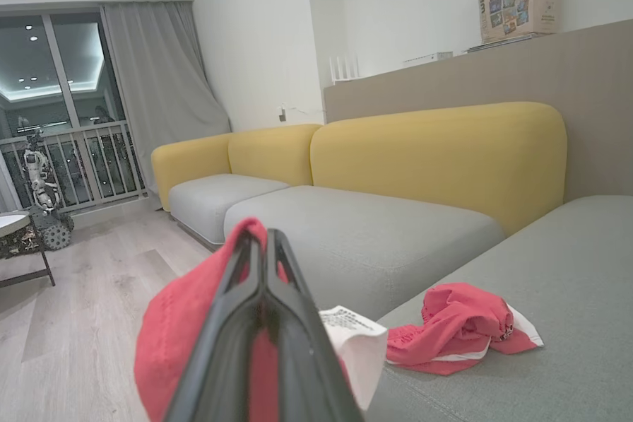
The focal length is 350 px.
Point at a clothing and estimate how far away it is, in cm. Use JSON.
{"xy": [473, 324], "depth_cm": 50.4}
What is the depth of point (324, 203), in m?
1.486
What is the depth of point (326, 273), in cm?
110.0
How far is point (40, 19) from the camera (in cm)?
336.5
